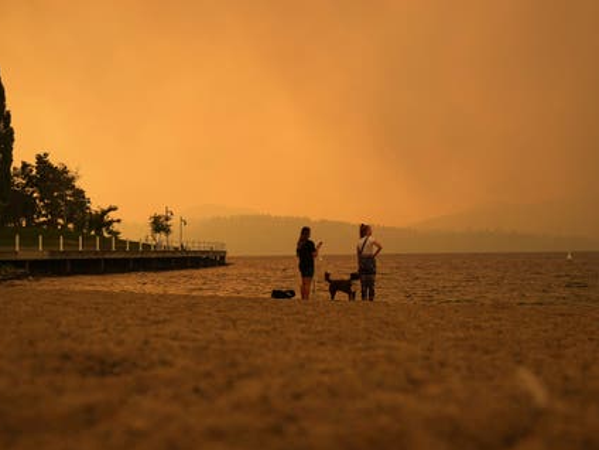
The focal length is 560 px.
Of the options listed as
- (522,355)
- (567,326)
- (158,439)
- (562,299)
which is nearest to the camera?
(158,439)

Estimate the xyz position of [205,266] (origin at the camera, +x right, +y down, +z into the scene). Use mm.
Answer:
(-12455, 5522, 74719)

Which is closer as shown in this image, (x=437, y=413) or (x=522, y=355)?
(x=437, y=413)

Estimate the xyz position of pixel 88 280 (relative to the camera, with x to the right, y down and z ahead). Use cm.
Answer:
(-1321, 349, 3521)

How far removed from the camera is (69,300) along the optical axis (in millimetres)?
11509

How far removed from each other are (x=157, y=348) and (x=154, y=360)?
569mm

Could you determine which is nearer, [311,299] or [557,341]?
[557,341]

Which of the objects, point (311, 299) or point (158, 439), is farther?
point (311, 299)

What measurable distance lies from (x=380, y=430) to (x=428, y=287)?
98.0ft

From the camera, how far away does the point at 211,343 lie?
676 cm

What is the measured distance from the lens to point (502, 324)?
977 centimetres

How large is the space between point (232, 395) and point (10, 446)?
65.6 inches

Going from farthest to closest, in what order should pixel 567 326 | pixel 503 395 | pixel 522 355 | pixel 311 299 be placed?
pixel 311 299, pixel 567 326, pixel 522 355, pixel 503 395

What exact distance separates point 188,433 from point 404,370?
2.59m

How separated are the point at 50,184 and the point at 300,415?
80.4 meters

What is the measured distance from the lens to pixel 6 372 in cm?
499

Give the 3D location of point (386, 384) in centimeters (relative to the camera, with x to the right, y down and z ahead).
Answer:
(77, 141, 503)

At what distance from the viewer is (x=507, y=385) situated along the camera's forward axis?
16.8 ft

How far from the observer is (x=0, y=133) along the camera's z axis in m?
51.5

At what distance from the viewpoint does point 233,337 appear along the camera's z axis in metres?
7.25

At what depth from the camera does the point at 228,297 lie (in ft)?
49.0

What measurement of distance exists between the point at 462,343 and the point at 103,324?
4923 millimetres

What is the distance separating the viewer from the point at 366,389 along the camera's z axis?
15.8 feet
